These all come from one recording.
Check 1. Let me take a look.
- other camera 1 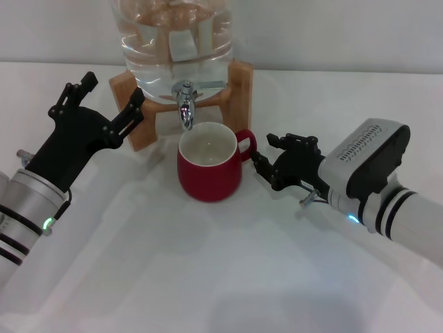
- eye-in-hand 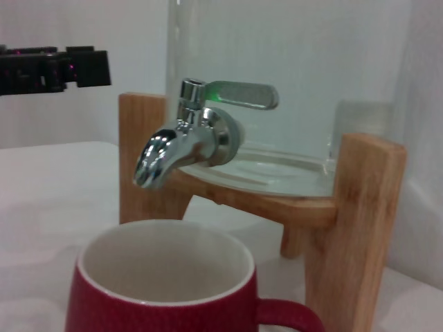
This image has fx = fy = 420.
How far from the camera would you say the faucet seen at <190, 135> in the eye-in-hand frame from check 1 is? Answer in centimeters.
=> About 21.3 centimeters.
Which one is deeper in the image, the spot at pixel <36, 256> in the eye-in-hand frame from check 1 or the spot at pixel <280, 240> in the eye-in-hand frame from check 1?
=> The spot at pixel <280, 240> in the eye-in-hand frame from check 1.
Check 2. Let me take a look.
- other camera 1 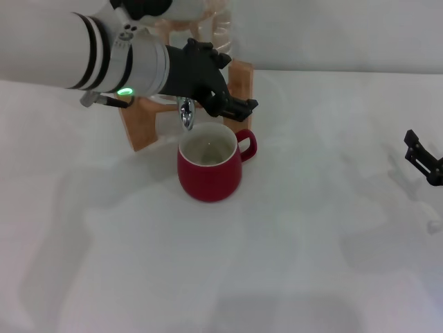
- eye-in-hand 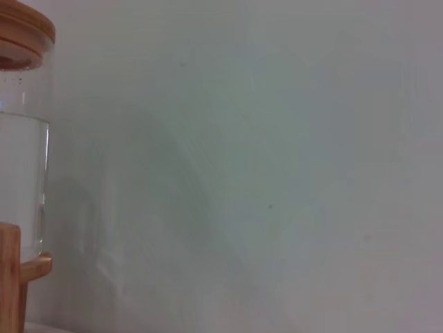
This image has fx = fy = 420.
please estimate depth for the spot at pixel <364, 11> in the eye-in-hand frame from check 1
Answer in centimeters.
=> About 21.7 centimeters.
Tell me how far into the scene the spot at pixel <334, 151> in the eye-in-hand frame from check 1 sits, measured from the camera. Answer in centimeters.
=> About 23.4 centimeters.
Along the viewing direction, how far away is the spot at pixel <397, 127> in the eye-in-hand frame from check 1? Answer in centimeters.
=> About 37.2 centimeters.
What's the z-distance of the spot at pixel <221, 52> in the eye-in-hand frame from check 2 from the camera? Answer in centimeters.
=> About 44.0 centimeters.
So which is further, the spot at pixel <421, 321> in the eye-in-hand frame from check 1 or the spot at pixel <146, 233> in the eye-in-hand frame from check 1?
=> The spot at pixel <421, 321> in the eye-in-hand frame from check 1.
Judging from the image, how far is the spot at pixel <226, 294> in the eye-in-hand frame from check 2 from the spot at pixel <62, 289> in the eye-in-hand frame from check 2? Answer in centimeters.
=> About 21.6 centimeters.
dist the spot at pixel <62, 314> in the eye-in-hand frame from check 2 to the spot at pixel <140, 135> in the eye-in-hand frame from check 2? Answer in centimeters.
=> About 24.1 centimeters.
